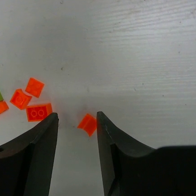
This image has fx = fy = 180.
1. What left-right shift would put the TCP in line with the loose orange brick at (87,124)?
Right: 9 millimeters
